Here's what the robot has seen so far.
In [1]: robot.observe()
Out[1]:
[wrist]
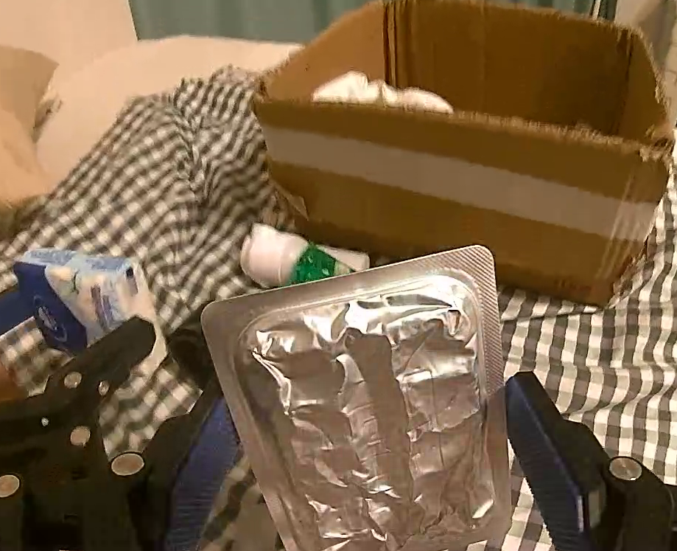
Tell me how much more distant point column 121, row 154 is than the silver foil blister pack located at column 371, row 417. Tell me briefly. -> Approximately 32.5 cm.
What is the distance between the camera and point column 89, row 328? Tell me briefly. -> 17.7 cm or so.
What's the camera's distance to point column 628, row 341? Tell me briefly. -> Roughly 27.5 cm from the viewpoint.
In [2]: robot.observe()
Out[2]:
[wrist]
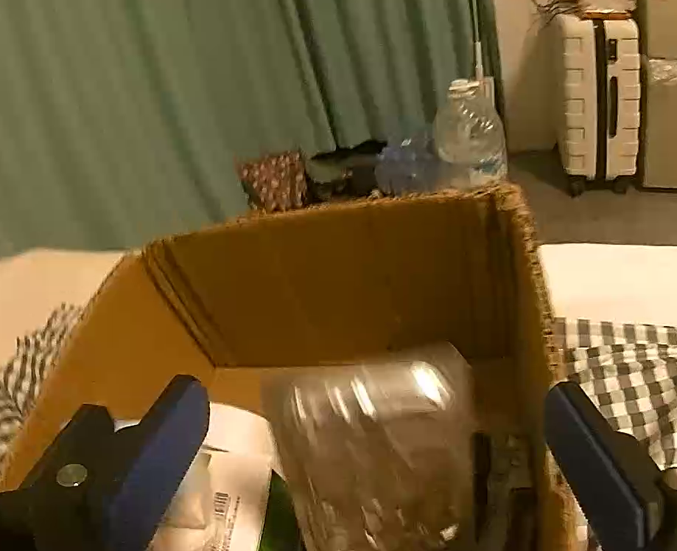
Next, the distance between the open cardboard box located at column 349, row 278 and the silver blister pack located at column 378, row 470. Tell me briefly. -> roughly 15.5 cm
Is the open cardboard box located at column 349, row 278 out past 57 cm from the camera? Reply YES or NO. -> NO
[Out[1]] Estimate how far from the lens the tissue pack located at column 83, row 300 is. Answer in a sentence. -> Its depth is about 16.9 cm.
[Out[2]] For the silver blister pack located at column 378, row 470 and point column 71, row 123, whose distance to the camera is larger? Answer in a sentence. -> I think point column 71, row 123.
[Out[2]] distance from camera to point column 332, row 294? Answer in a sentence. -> I'd estimate 31.0 cm.
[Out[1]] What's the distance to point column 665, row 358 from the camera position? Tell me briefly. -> 26.3 cm from the camera.
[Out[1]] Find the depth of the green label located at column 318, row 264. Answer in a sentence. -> The camera is 33.2 cm from the green label located at column 318, row 264.
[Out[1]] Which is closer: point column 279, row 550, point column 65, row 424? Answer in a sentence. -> Point column 65, row 424 is in front.
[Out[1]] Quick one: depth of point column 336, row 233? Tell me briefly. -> 35.2 cm, roughly.
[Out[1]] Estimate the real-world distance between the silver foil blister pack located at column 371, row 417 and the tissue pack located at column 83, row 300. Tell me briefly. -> About 13.1 cm, straight-line.
